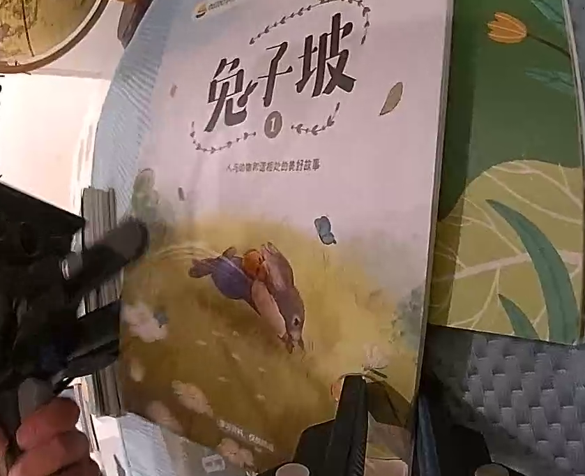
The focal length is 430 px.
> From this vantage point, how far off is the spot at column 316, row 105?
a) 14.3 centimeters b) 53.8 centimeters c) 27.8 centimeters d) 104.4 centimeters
a) 14.3 centimeters
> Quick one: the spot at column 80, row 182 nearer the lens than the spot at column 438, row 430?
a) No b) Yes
a) No
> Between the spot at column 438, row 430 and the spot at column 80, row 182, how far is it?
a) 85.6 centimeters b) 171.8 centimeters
a) 85.6 centimeters
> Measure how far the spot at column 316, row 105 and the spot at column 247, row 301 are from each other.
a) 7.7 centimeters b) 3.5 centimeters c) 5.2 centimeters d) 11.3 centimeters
a) 7.7 centimeters
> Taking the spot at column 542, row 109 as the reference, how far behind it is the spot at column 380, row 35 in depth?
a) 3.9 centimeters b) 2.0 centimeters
a) 3.9 centimeters
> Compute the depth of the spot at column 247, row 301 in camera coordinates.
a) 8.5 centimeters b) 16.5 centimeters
b) 16.5 centimeters
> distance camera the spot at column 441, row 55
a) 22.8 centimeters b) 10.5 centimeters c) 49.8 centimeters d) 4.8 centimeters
b) 10.5 centimeters
